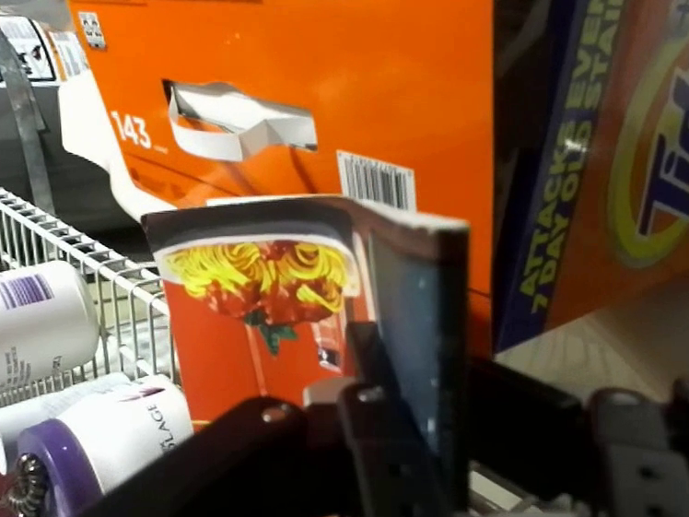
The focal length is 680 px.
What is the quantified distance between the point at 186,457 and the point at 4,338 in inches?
13.78

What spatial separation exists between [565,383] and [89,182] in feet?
3.32

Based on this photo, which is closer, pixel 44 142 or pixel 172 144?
pixel 172 144

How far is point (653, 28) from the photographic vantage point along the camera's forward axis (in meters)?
0.26

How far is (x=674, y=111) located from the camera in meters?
0.30

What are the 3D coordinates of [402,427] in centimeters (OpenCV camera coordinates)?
(1.0, 2.9, 11.6)

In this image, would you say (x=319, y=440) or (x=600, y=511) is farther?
(x=319, y=440)

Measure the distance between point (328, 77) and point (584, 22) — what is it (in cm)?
8.6

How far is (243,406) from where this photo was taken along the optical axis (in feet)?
0.40

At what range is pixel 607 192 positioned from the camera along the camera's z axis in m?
0.28

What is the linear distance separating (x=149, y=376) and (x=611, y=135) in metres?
0.28

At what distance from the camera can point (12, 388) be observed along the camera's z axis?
0.42m

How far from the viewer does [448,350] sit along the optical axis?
10.8 cm

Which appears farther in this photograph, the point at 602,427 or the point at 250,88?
the point at 250,88

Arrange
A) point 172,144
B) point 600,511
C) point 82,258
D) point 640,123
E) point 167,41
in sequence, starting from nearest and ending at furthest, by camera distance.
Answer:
point 600,511 → point 640,123 → point 167,41 → point 172,144 → point 82,258

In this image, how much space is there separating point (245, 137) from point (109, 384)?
0.763ft

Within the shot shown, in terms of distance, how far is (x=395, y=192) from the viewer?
252mm

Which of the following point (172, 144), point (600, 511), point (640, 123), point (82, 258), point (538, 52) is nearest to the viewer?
point (600, 511)

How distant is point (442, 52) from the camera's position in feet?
0.69

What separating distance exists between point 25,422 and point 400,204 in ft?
0.86

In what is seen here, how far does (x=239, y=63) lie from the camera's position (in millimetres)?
283

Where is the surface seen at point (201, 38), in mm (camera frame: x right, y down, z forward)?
(-63, -96, 295)

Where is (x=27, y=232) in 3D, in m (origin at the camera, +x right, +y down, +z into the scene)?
(-0.264, -0.022, 0.541)
